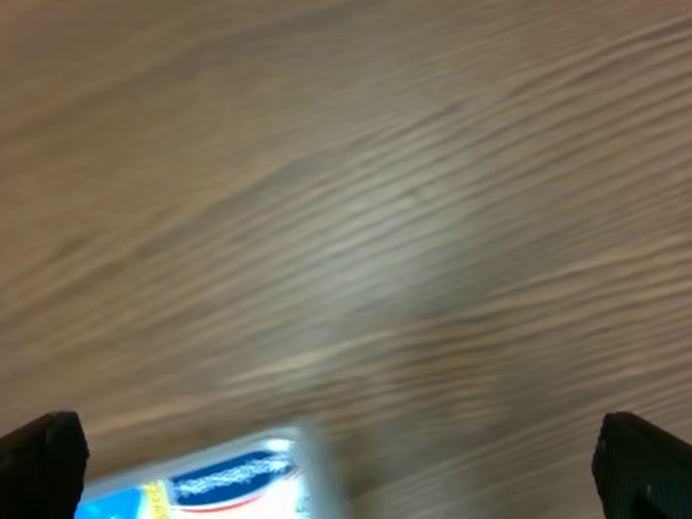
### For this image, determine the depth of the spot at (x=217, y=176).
approximately 0.350 metres

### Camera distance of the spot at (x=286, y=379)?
approximately 0.336 metres

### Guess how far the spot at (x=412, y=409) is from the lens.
approximately 0.327 metres

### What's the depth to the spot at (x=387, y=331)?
approximately 0.332 metres

